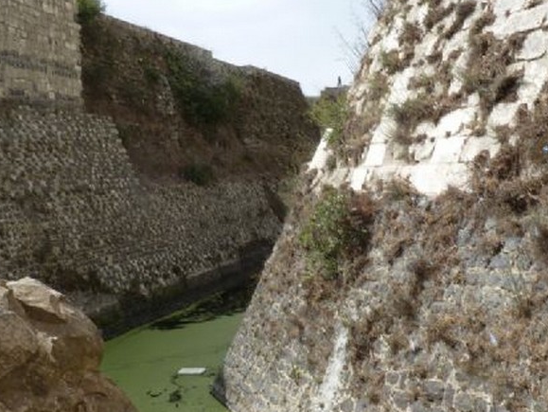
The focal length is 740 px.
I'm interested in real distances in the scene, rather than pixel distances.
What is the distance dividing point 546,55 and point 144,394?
7251 millimetres

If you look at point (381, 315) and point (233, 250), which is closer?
point (381, 315)

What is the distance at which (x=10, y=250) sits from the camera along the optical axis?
13996 millimetres

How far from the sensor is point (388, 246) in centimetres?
773

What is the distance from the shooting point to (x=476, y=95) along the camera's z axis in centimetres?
757

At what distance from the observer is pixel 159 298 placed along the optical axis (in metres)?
17.4

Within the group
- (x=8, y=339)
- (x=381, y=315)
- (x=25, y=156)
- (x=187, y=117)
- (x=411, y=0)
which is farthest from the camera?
(x=187, y=117)

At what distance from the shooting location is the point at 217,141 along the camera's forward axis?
79.4ft

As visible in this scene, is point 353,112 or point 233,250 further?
point 233,250

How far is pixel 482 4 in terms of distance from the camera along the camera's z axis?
328 inches

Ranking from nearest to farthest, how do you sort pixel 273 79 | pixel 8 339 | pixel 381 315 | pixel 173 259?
pixel 8 339 < pixel 381 315 < pixel 173 259 < pixel 273 79

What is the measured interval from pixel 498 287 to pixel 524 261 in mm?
327

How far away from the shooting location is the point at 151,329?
15.9 m

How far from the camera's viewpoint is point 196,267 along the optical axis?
19.6m

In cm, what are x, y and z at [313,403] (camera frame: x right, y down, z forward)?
(44, 217, 805)

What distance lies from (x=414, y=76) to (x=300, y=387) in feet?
12.8

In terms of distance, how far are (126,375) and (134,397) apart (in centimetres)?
132

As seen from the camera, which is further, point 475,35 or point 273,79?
point 273,79

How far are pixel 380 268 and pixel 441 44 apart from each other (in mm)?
2801

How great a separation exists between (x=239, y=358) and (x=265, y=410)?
1.38 m

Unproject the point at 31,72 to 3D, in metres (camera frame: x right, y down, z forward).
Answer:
(-5.04, -2.78, 16.20)

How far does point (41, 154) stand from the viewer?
15.8 meters

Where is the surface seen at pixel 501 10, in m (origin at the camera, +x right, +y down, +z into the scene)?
(2.46, -2.11, 7.95)
